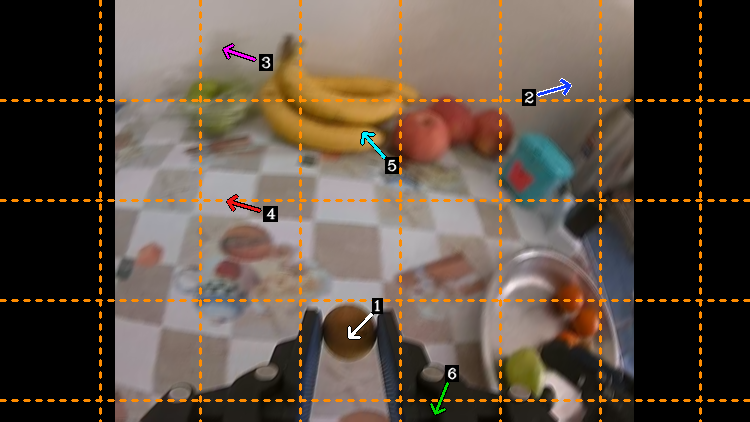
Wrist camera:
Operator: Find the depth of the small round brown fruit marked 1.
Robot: 11.0 cm.
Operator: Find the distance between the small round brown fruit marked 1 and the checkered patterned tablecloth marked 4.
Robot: 23.1 cm.
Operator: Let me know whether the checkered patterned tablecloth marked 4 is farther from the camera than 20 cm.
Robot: Yes.
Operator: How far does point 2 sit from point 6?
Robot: 62.2 cm.
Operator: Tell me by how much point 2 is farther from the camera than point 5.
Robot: 8.7 cm.
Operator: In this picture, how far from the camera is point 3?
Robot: 36.2 cm.
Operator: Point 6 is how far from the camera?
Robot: 5.9 cm.
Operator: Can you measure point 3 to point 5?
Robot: 27.2 cm.
